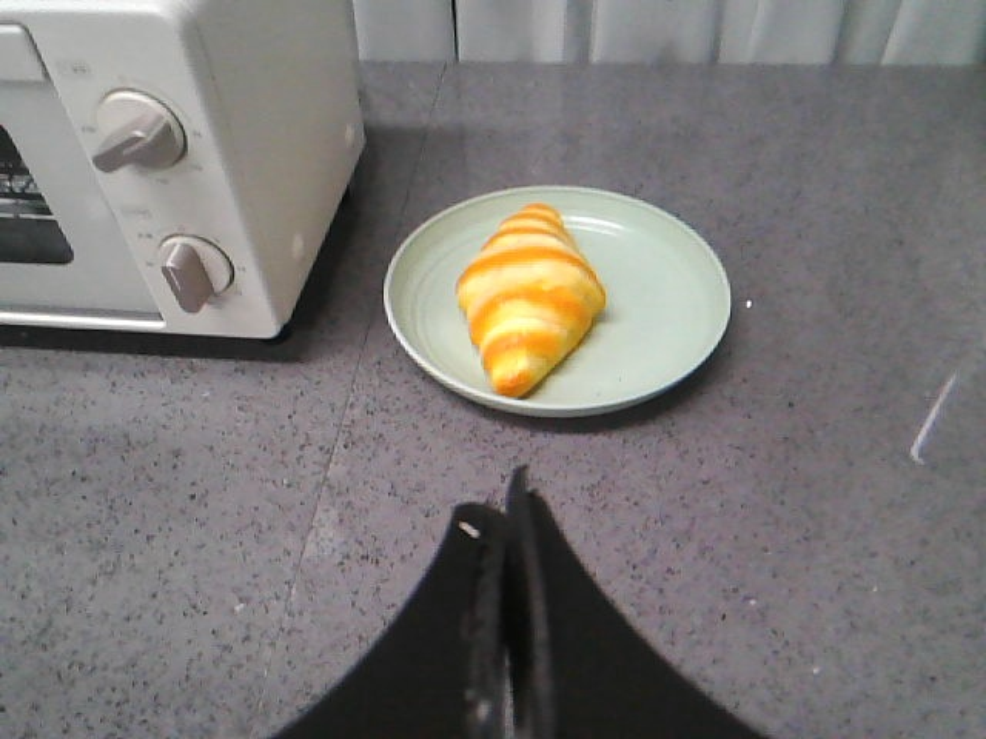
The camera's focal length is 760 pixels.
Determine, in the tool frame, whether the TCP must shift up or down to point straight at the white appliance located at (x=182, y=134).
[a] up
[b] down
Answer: a
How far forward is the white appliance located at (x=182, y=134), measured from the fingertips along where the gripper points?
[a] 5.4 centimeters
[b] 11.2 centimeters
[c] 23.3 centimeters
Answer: c
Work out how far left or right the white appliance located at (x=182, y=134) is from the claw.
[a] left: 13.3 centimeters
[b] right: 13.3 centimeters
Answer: a
